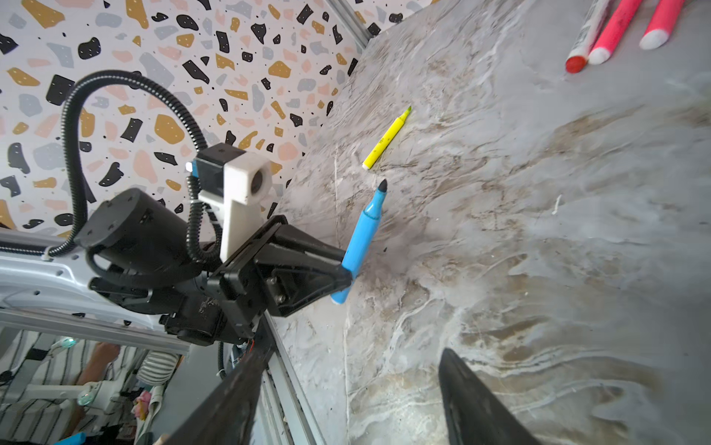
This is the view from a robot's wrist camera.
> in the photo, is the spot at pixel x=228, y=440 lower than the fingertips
yes
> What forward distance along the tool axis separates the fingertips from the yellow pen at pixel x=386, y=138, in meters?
0.378 meters
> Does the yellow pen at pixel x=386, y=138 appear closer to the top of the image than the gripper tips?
yes
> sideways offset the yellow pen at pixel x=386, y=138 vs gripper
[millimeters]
67 millimeters right
